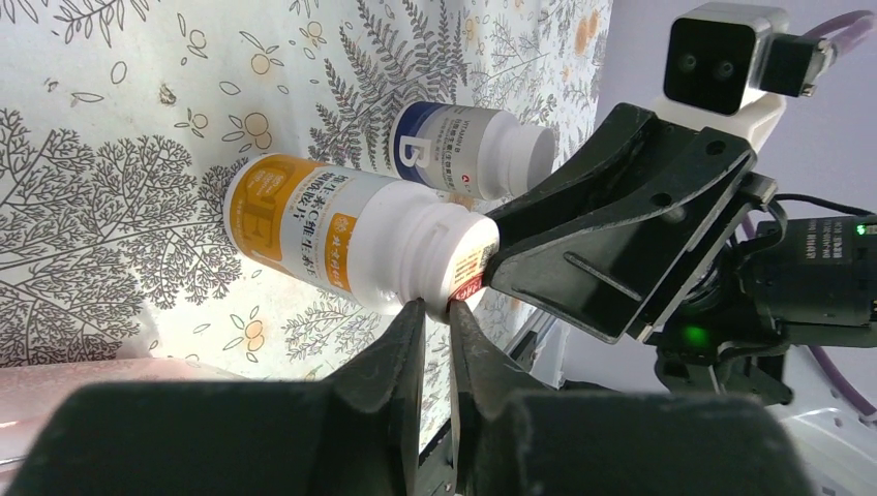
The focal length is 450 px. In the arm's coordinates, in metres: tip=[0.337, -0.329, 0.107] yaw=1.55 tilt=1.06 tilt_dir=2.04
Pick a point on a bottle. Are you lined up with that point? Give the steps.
Bottle: at (355, 229)
Going straight down, the gripper lands at: (246, 241)
Error right in the image ≈ -0.004 m
Error up in the image ≈ 0.024 m
Image right, in the arm's axes = (cos(yaw), sin(yaw)) = (cos(1.55), sin(1.55)) = (0.021, 1.000)
Image up, in the arm's axes = (-sin(yaw), cos(yaw)) = (-1.000, 0.021)
Move = error right * image right + error up * image up = -0.004 * (0.021, 1.000) + 0.024 * (-1.000, 0.021) = (-0.024, -0.003) m
New position = tip + move = (0.337, -0.329) + (-0.024, -0.003) = (0.313, -0.332) m
Length of the move = sqrt((-0.024)^2 + (-0.003)^2) = 0.024 m
Lined up (within 0.02 m)? 0.024 >= 0.02, so no
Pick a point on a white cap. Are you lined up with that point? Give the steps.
White cap: at (531, 145)
Going straight down, the gripper lands at: (246, 241)
Error right in the image ≈ 0.110 m
Error up in the image ≈ 0.032 m
Image right, in the arm's axes = (cos(yaw), sin(yaw)) = (cos(1.55), sin(1.55)) = (0.021, 1.000)
Image up, in the arm's axes = (-sin(yaw), cos(yaw)) = (-1.000, 0.021)
Move = error right * image right + error up * image up = 0.110 * (0.021, 1.000) + 0.032 * (-1.000, 0.021) = (-0.030, 0.111) m
New position = tip + move = (0.337, -0.329) + (-0.030, 0.111) = (0.307, -0.218) m
Length of the move = sqrt((-0.030)^2 + 0.111^2) = 0.115 m
Lined up (within 0.02 m)? 0.115 >= 0.02, so no
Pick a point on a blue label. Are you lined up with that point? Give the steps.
Blue label: at (421, 109)
Going straight down, the gripper lands at: (246, 241)
Error right in the image ≈ 0.115 m
Error up in the image ≈ 0.044 m
Image right, in the arm's axes = (cos(yaw), sin(yaw)) = (cos(1.55), sin(1.55)) = (0.021, 1.000)
Image up, in the arm's axes = (-sin(yaw), cos(yaw)) = (-1.000, 0.021)
Move = error right * image right + error up * image up = 0.115 * (0.021, 1.000) + 0.044 * (-1.000, 0.021) = (-0.042, 0.116) m
New position = tip + move = (0.337, -0.329) + (-0.042, 0.116) = (0.295, -0.213) m
Length of the move = sqrt((-0.042)^2 + 0.116^2) = 0.123 m
Lined up (within 0.02 m)? 0.123 >= 0.02, so no
